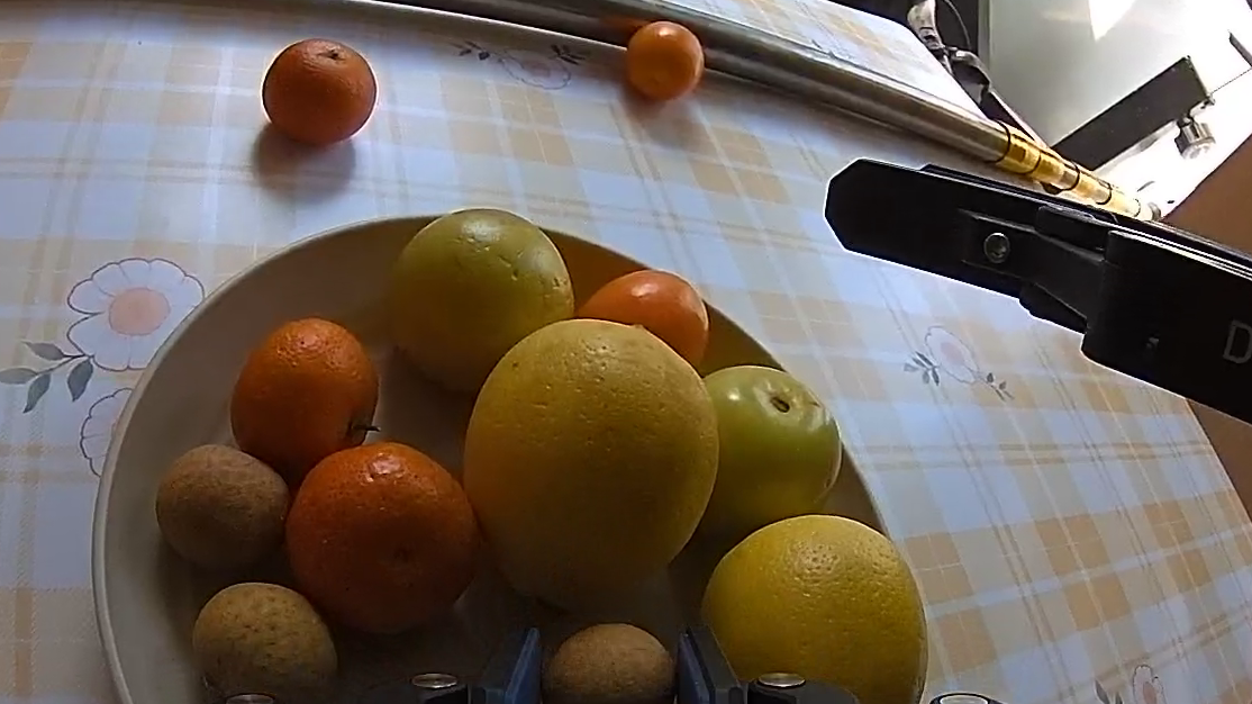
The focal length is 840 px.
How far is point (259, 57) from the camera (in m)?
0.270
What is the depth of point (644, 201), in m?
0.310
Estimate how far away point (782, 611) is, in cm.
16.7
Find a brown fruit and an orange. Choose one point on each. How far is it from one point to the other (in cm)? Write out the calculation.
Brown fruit: at (316, 87), depth ≈ 23.7 cm
Orange: at (379, 519), depth ≈ 15.7 cm
Gap in the image plane ≈ 13.5 cm
Depth gap = 23.7 - 15.7 = 8.0 cm
Distance = √(gap in the image plane² + depth gap²) = √(13.5² + 8.0²) = 15.7 cm
